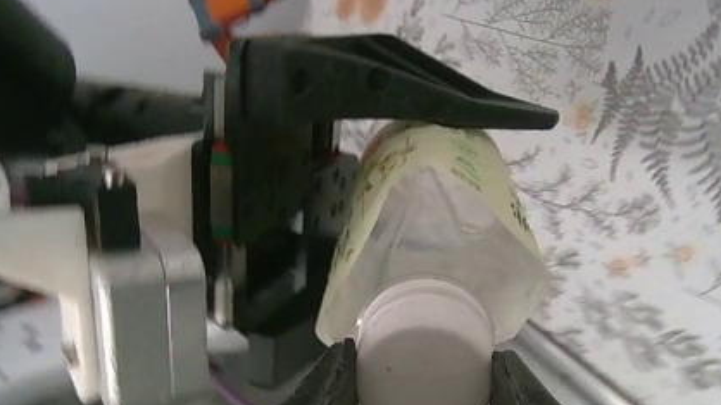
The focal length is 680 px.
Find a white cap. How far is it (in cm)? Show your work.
Position in the image: (423, 331)
Edges: (357, 360), (490, 360)
Size in the image = 490 - 357 = 133 px
Actual size ≈ 2.7 cm
Distance from the camera = focal length · actual size / size in the image = 680 · 2.7 / 133 = 13.8 cm
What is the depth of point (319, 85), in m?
0.198
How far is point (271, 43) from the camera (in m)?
0.184
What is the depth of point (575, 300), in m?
0.426
